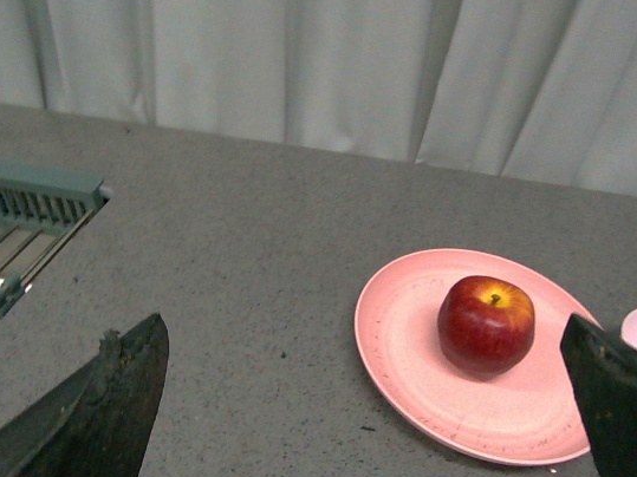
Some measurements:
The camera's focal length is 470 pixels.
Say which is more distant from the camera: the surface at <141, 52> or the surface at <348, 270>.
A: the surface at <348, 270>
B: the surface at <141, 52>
B

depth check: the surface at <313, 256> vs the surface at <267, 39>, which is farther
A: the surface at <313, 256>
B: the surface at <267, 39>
B

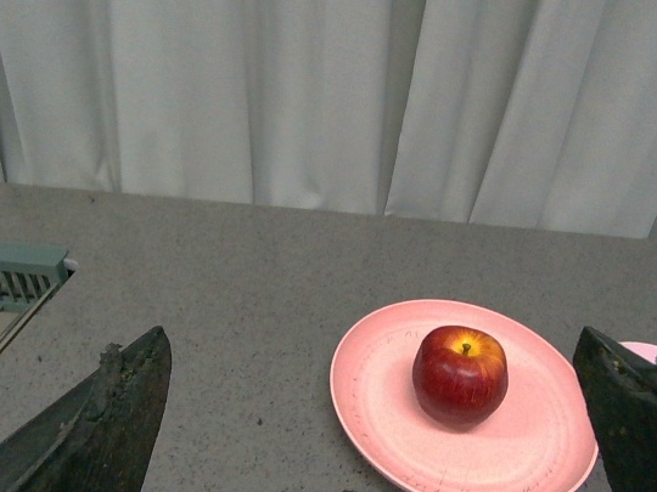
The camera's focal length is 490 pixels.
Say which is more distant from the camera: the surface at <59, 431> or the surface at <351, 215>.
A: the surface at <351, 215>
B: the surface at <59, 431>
A

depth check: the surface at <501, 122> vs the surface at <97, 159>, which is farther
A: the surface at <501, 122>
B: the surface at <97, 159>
B

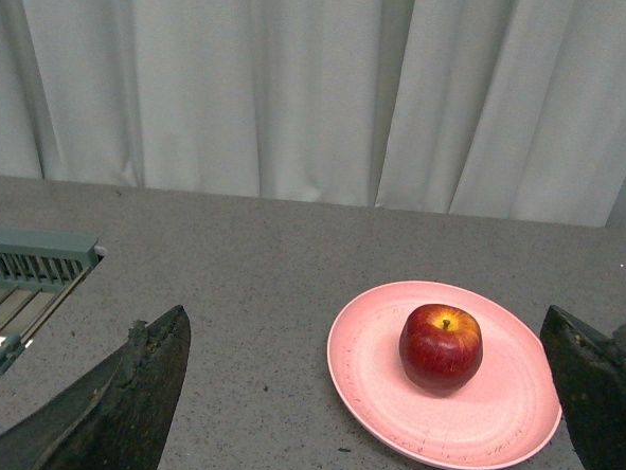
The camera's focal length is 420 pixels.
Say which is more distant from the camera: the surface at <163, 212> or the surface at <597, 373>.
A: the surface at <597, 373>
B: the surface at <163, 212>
B

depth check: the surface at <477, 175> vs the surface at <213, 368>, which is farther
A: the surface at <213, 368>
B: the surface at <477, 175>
B

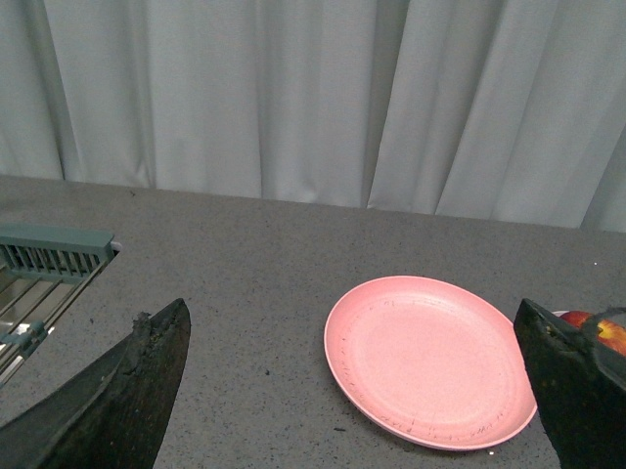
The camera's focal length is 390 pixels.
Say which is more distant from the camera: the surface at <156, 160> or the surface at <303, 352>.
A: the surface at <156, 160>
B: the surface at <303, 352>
A

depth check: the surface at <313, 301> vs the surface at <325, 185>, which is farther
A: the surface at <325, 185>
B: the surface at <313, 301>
A

